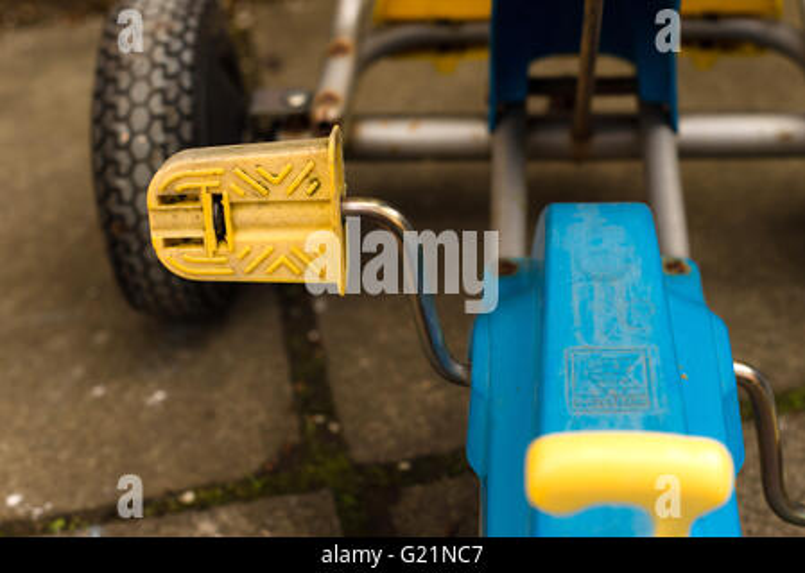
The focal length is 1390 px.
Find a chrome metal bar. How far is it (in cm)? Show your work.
Pixel: (420, 296)
Opposite edges: (372, 199), (461, 385)
Apparent size = sqrt((461 - 372)^2 + (385 - 199)^2) = 206 px
Actual size ≈ 10.5 cm
Depth = focal length * actual size / apparent size = 1390 * 10.5 / 206 = 70.8 cm
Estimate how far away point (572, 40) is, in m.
0.882
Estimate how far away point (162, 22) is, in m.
0.934
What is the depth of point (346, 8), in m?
1.034
